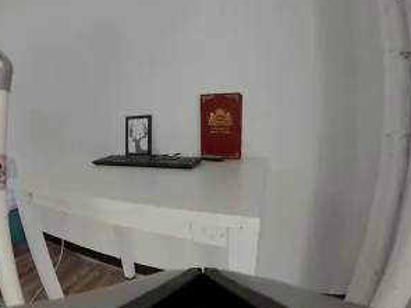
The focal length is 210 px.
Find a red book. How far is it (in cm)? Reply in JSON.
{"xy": [220, 123], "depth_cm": 85.4}
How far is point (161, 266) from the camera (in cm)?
114.5
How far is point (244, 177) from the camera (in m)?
0.573
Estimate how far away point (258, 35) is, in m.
0.772
